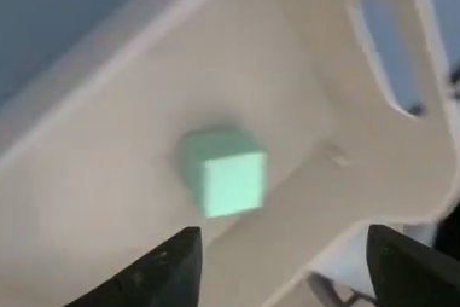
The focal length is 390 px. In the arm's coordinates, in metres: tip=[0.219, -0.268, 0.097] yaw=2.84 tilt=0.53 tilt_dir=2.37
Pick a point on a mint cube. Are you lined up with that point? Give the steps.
Mint cube: pixel (221, 173)
Spot straight below the gripper: (171, 114)
Offset right in the image ≈ 0.013 m
Offset up in the image ≈ -0.021 m
Image right, in the arm's axes = (cos(yaw), sin(yaw)) = (cos(2.84), sin(2.84)) = (-0.955, 0.297)
Image up, in the arm's axes = (-sin(yaw), cos(yaw)) = (-0.297, -0.955)
Move = offset right × image right + offset up × image up = 0.013 × (-0.955, 0.297) + (-0.021) × (-0.297, -0.955) = (-0.006, 0.024) m
Target = tip + move = (0.219, -0.268) + (-0.006, 0.024) = (0.213, -0.244) m
Length of the move = √((-0.006)² + 0.024²) = 0.025 m
Lined up (within 0.02 m)? 0.025 ≥ 0.02, so no
